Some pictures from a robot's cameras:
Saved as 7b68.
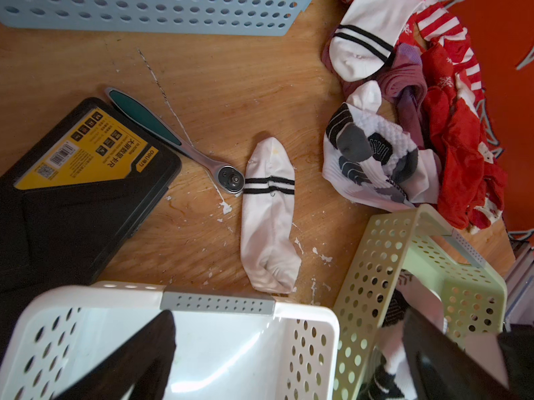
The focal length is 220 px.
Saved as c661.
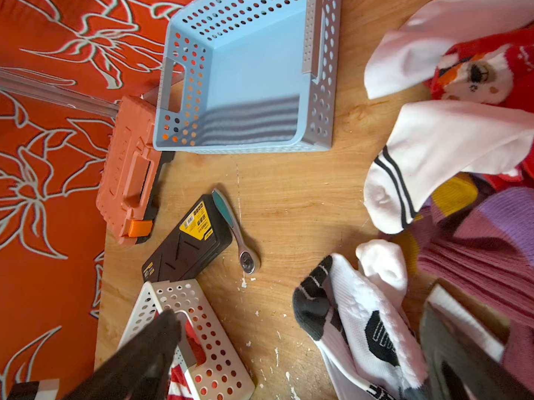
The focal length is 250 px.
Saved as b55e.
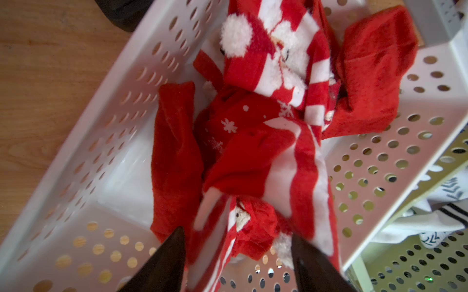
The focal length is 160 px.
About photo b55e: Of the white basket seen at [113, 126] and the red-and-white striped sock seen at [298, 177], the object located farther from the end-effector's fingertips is the white basket.
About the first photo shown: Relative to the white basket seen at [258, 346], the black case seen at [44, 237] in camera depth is closer.
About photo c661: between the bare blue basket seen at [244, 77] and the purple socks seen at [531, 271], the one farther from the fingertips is the bare blue basket.
